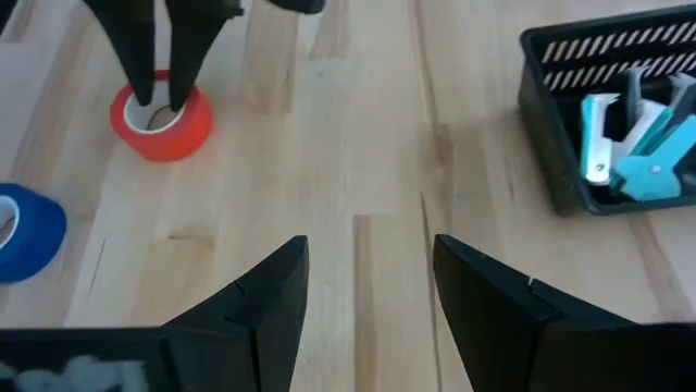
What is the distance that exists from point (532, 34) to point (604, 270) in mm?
139

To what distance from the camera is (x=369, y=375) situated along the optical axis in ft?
0.620

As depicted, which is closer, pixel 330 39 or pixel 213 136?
pixel 213 136

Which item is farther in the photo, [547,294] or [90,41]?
[90,41]

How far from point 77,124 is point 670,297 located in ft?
1.334

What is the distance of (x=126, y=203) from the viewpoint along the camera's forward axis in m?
0.241

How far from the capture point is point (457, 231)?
8.45 inches

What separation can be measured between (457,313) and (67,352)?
0.080 metres

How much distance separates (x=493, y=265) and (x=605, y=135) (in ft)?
0.598

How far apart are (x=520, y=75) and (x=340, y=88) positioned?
0.426 feet

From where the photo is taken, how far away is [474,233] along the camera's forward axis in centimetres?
21.3

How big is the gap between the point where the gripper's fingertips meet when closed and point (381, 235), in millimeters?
109

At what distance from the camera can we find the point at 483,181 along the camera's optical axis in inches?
8.87

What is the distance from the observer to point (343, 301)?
20.5 cm

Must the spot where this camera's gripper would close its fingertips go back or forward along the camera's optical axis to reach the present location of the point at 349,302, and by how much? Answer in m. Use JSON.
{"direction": "forward", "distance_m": 0.095}

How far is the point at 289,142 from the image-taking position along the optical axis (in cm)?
24.9

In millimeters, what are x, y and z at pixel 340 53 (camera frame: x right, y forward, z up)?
(-4, 275, 109)

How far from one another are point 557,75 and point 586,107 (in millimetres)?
31

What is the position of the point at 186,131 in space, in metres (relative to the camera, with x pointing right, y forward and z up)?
(-0.109, 0.241, 0.043)

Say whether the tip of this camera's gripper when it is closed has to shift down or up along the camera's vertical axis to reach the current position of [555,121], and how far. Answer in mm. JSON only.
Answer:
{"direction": "up", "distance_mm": 56}

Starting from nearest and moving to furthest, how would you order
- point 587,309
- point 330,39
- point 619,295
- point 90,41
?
point 587,309, point 619,295, point 330,39, point 90,41

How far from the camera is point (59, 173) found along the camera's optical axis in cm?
25.5

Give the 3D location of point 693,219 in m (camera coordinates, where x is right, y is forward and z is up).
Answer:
(0.202, 0.205, -0.015)

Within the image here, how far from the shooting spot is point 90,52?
0.300 meters

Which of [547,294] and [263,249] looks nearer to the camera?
[547,294]

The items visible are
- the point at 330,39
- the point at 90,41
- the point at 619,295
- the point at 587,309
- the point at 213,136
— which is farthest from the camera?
the point at 90,41

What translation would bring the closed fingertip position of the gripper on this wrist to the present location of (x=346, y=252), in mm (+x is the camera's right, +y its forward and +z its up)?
(-11, 107, -17)
